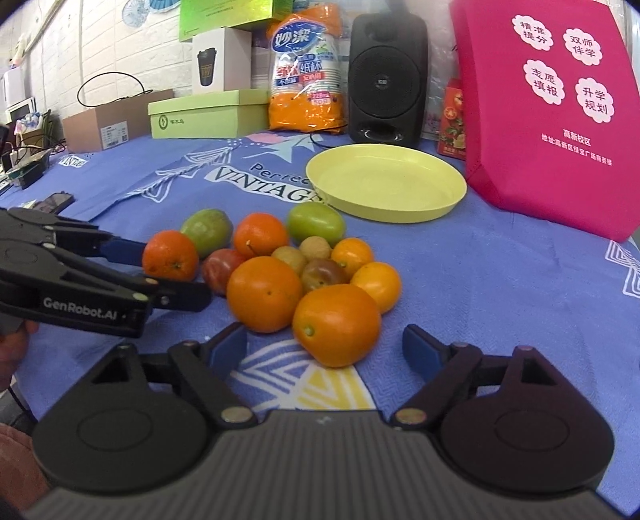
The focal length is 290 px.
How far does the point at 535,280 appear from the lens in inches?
7.98

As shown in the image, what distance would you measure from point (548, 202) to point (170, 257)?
377mm

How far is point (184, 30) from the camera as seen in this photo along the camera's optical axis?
0.488 m

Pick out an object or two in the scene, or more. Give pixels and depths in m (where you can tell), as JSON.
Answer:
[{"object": "large orange", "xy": [337, 325], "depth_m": 0.128}, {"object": "yellow plate", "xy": [400, 208]}, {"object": "pink bag", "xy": [552, 120], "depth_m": 0.261}]

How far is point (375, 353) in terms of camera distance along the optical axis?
0.148 metres

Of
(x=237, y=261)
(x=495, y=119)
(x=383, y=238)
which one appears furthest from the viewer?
(x=495, y=119)

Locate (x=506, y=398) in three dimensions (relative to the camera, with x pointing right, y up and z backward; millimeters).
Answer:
(44, -34, -55)

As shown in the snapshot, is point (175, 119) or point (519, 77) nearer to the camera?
point (519, 77)

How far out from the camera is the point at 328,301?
0.135m

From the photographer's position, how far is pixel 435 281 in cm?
20.4

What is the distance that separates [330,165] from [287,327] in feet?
0.832

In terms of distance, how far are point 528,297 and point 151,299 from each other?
0.812 feet

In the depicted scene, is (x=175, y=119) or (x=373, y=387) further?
(x=175, y=119)

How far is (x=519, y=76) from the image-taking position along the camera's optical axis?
0.266 metres

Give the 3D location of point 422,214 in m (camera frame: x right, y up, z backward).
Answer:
(0.090, 0.038, -0.257)

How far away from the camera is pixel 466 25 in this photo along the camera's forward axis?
0.279m

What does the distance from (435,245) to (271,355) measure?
0.167 metres

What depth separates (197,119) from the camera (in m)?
0.512
